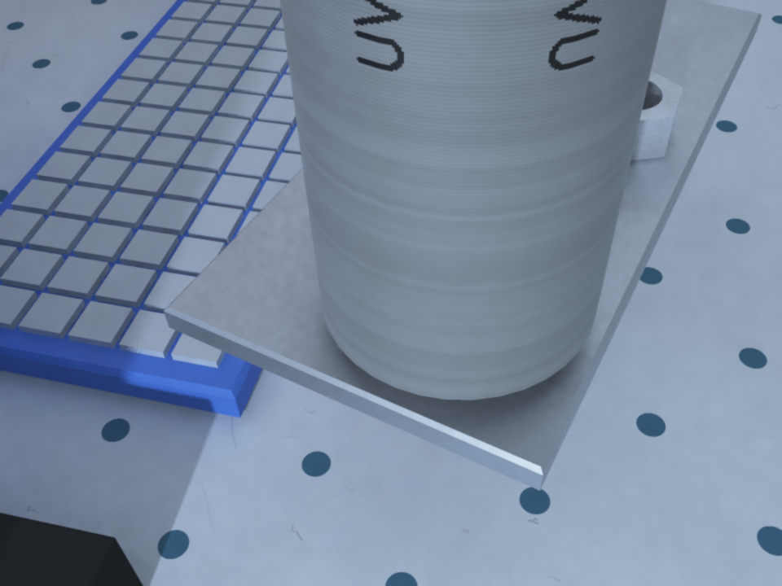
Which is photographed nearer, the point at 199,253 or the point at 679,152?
the point at 679,152

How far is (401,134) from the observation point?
0.123 meters

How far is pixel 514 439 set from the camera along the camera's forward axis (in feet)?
0.551

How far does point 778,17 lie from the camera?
1.446ft

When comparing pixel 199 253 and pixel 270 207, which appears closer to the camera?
pixel 270 207

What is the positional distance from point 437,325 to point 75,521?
15.6cm

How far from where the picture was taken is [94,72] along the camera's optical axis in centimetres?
42.4

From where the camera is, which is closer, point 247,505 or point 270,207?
point 270,207

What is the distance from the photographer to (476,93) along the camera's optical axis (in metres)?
0.115

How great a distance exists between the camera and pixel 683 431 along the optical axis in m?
0.265

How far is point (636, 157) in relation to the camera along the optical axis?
0.748ft

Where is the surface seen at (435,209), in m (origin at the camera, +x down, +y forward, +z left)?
(-0.013, 0.132, -0.007)

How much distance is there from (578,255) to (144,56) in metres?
0.317

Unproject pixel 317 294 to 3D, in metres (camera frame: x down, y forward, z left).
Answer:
(0.000, 0.198, 0.018)

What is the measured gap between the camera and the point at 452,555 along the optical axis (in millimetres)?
239

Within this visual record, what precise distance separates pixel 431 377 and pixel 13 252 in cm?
21.0

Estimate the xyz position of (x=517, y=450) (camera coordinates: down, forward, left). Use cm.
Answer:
(3.2, 16.6, -2.6)

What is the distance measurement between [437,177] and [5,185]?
29.6 cm

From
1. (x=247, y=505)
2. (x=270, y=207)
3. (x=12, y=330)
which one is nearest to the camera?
(x=270, y=207)

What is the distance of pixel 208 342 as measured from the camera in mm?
196

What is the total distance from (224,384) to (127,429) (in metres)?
0.037

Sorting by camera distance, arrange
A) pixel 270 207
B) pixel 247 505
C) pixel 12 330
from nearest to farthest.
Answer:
pixel 270 207
pixel 247 505
pixel 12 330

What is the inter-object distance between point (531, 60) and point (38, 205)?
0.266 m
